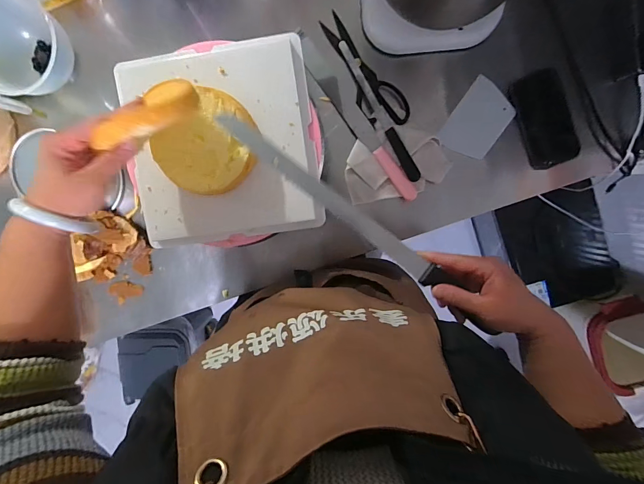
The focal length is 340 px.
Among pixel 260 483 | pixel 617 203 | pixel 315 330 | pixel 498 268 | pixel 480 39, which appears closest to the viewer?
pixel 260 483

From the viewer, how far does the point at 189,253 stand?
2.139 feet

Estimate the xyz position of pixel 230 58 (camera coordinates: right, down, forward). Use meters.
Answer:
(-0.128, -0.256, 0.477)

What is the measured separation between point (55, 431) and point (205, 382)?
0.147 m

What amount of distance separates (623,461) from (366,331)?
29.0 centimetres

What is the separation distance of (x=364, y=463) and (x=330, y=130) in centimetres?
53.5

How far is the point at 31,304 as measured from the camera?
0.338 metres

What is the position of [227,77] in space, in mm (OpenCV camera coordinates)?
(-132, -231, 480)

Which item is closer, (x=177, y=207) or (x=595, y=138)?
(x=177, y=207)

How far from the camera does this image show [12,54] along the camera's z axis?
0.578 meters

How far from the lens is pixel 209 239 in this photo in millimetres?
531

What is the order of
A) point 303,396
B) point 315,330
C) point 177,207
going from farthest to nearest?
point 177,207 → point 315,330 → point 303,396

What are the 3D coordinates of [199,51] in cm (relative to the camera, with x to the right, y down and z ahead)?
(-17.5, -27.2, 48.8)

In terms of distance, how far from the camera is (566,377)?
1.233 feet

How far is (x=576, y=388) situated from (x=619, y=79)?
1.697 feet

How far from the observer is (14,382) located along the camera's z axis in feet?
1.020

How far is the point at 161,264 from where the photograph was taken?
26.01 inches

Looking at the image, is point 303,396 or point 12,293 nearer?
point 303,396

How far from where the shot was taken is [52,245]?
34.9 cm

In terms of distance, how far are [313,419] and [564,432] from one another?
182mm

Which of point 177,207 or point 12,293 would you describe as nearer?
point 12,293

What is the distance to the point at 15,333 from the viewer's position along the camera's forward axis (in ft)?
1.073

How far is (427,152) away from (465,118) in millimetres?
102
